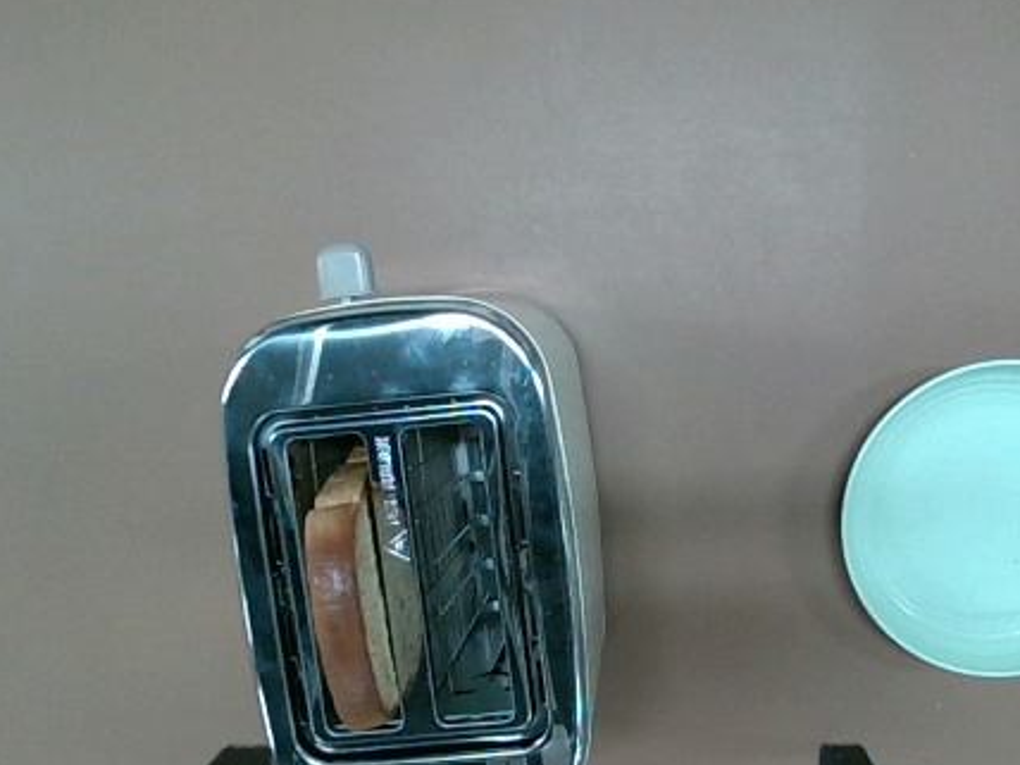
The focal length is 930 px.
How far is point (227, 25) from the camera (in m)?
0.567
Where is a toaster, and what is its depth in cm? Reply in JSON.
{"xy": [406, 434], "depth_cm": 41.0}
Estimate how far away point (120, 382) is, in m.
0.597
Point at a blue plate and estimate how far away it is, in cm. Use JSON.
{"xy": [1006, 499], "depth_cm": 57.7}
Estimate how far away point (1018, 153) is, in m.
0.558
